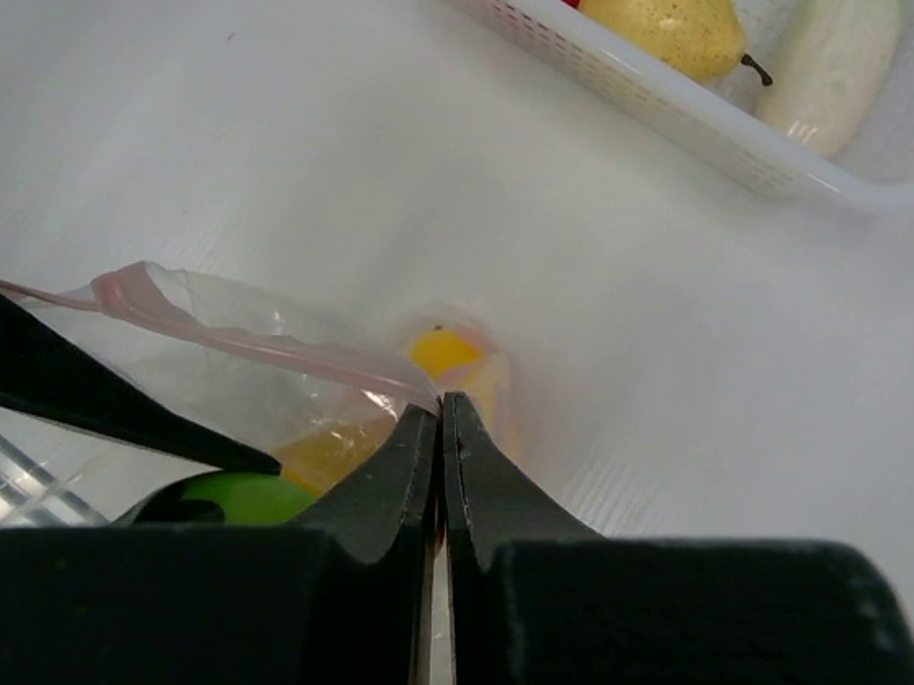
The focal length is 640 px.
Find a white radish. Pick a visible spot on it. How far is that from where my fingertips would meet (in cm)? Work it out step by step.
Where the fingertips would meet: at (441, 404), depth ≈ 14.9 cm
White radish: at (841, 38), depth ≈ 33.6 cm
Forward = object depth − fingertip depth = 33.6 − 14.9 = 18.7 cm
Right of the fingertips ≈ 20.7 cm
Down from the fingertips ≈ -16.8 cm
Straight-line distance = √(forward² + right² + down²) = √(18.7² + 20.7² + (-16.8)²) = 32.6 cm
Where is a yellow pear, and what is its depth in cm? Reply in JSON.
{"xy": [663, 0], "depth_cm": 31.7}
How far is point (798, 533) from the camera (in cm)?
35.1
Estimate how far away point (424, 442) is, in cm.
11.1
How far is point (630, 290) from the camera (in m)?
0.374
